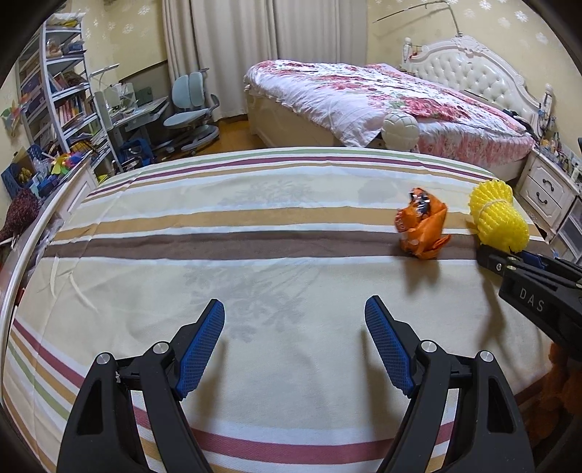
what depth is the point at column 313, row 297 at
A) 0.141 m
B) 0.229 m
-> A) 0.141 m
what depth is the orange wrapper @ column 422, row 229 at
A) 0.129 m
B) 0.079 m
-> A) 0.129 m
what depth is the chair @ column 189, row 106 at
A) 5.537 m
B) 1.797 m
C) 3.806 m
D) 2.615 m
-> B) 1.797 m
